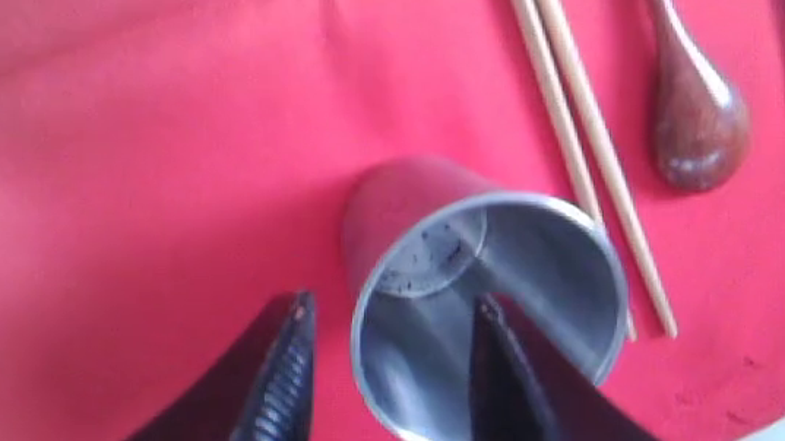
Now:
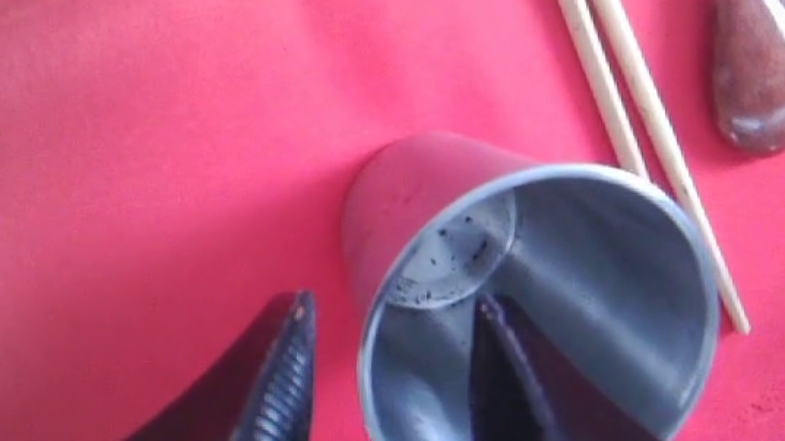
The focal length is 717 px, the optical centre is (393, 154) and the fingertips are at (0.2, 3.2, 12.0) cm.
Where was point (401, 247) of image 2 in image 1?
[389, 246]
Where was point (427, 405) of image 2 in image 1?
[400, 368]
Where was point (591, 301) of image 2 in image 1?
[538, 299]
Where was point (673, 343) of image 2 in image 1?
[595, 335]
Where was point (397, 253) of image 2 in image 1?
[386, 251]
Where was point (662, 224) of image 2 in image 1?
[589, 241]
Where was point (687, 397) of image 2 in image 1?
[601, 374]
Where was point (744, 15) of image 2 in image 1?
[682, 81]
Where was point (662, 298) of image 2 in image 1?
[590, 301]
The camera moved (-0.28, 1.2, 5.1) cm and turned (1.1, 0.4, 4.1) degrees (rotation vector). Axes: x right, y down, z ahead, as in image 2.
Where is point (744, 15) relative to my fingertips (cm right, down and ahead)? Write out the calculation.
Match in image 1: (682, 81)
Lens distortion: small
Without the rotation = (682, 81) rotated by (-1.1, -0.4, -4.1) degrees = (670, 75)
Shift in x = 670 - 744 = -74 px
Pixels from centre = 670 - 393 = 277 px
Depth = (focal length * move right - pixels from centre * move ahead) / shift = (717 * (-0.28) - 277 * 5.1) / (-74) = (-200.76 - 1412.7) / (-74) = -1613.46 / (-74) = 21.8 cm
Right of the camera = (x - centre x) * depth / focal length = (744 - 393) * 21.8 / 717 = 10.7 cm
Down from the camera = (y - centre y) * depth / focal length = (15 - 154) * 21.8 / 717 = -4.2 cm
Offset = (right, down, depth) - fingertips = (10.7, -4.2, 21.8) - (0.2, 3.2, 12.0) = (10.5, -7.4, 9.8) cm
Between the fingers? no
